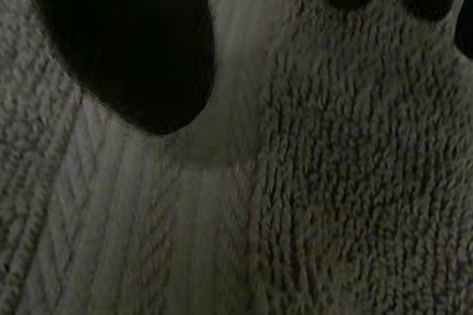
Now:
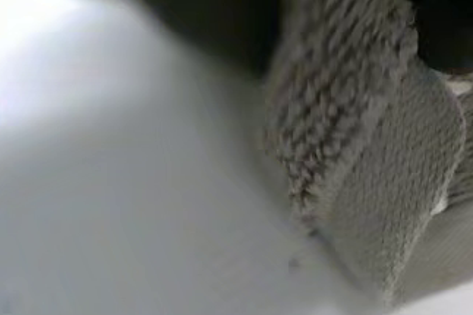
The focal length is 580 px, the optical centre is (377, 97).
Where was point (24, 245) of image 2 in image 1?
out of view
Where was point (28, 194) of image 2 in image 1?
out of view
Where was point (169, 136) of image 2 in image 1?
out of view
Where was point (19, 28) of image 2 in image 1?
out of view
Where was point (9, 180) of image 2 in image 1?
out of view
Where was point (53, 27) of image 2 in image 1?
out of view
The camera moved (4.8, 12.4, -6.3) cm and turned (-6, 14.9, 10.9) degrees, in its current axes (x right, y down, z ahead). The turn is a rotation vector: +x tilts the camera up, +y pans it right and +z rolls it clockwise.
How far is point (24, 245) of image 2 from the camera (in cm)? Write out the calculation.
Same point in image 1: out of view, so can't triangulate
Estimated depth ≈ 9.6 cm
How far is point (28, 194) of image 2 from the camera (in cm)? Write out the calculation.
Same point in image 1: out of view, so can't triangulate
Estimated depth ≈ 10.1 cm
